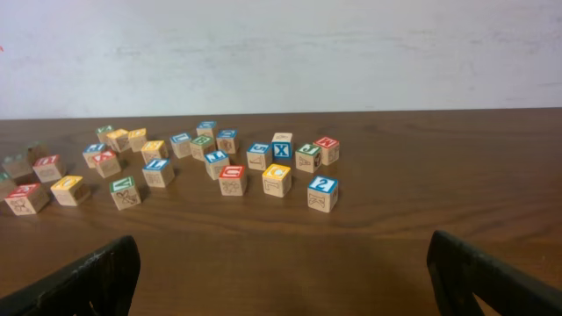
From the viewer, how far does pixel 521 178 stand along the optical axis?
1.246 feet

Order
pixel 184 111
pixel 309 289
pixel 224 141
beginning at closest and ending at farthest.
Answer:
pixel 309 289 < pixel 224 141 < pixel 184 111

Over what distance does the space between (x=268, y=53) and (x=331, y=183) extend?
33.2cm

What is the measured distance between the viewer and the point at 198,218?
356 millimetres

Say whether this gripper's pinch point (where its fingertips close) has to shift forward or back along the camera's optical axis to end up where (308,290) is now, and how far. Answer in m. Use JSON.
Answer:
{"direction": "forward", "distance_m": 0.167}

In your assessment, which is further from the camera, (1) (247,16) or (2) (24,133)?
(2) (24,133)

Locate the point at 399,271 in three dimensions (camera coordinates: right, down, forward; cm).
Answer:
(11.6, 11.1, 27.2)

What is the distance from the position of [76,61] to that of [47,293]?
719 mm

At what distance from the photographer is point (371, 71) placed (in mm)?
560

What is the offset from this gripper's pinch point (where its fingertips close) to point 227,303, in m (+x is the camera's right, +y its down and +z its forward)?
(-0.045, 0.099, 0.163)

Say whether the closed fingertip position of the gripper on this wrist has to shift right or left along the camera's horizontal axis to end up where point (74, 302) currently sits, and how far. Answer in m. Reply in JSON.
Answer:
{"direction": "left", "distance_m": 0.046}

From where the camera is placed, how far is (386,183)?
1.276 ft

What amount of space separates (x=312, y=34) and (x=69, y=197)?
47.6 centimetres

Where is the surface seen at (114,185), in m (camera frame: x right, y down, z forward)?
(-0.218, 0.039, 0.377)

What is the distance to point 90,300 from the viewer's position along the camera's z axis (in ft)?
0.224

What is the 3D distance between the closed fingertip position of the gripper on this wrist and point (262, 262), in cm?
21.1

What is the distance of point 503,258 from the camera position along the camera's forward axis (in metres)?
0.276

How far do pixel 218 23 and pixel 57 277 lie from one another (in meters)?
0.560

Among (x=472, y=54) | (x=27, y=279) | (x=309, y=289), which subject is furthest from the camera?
(x=472, y=54)

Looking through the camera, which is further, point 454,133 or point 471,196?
point 454,133

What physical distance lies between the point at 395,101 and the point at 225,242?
0.454 metres

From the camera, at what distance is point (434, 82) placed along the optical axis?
0.558 metres

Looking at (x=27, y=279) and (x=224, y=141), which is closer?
(x=27, y=279)

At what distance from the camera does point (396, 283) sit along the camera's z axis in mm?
261

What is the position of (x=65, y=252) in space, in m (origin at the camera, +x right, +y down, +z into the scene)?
(-0.244, 0.110, 0.323)

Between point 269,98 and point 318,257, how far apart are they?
1.307ft

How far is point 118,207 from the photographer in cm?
37.8
